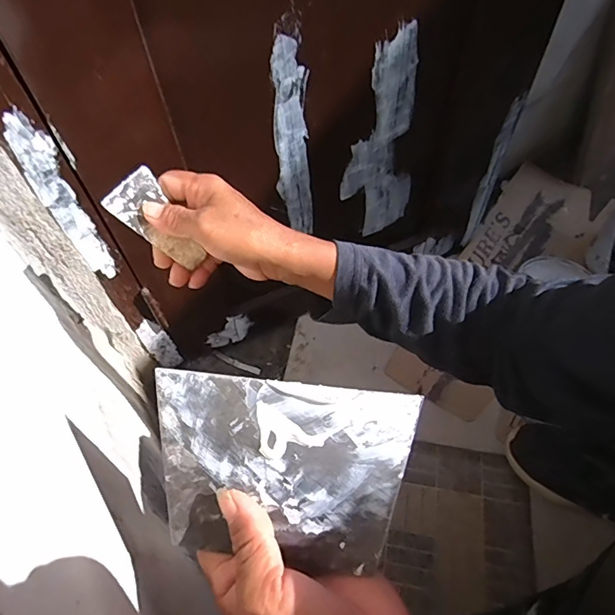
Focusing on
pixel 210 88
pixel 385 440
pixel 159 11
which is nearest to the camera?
pixel 385 440

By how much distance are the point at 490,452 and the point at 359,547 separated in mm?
581

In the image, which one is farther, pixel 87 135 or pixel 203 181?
pixel 87 135

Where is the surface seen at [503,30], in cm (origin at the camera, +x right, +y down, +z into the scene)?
(24.9, -35.2, 57.9)

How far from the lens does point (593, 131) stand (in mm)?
1126

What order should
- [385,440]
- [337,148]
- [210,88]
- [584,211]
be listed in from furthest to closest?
[584,211], [337,148], [210,88], [385,440]

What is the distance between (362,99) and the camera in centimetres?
56.5

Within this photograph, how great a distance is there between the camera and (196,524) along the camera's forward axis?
0.26 meters

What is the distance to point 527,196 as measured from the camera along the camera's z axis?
106.2cm

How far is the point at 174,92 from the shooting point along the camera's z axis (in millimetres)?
499

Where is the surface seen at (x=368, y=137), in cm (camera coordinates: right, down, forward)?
(8.3, -23.1, 61.7)

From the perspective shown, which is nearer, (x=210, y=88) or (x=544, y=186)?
(x=210, y=88)

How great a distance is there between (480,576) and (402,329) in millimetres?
453

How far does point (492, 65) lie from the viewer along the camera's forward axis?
24.89 inches

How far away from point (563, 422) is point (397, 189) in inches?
17.62

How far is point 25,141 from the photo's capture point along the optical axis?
0.42m

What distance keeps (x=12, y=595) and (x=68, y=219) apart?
1.398 ft

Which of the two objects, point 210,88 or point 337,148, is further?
point 337,148

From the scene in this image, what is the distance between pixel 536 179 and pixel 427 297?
0.86m

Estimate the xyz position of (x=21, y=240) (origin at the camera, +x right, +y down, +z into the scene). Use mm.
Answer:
(-304, -71, 484)

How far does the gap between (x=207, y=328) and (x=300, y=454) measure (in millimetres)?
634

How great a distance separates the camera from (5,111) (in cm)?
39.1

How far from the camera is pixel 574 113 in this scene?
3.481 feet
